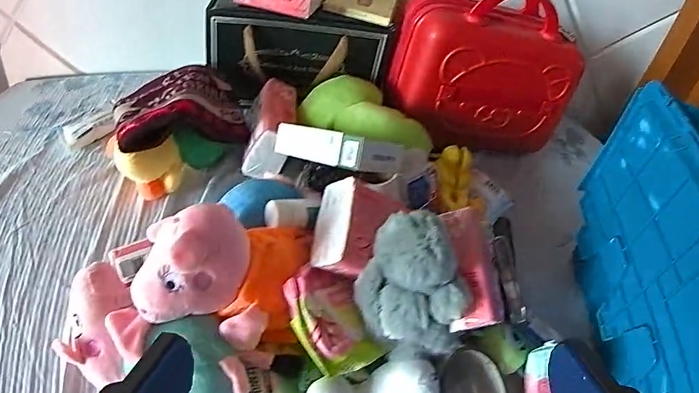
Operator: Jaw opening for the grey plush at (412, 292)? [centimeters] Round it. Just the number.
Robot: 9
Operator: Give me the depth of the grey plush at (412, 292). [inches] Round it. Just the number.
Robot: 15
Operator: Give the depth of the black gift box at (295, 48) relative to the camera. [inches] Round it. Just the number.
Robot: 23
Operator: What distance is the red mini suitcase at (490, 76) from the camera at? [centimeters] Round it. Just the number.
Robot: 59
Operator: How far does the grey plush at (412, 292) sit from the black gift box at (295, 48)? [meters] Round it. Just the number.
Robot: 0.41
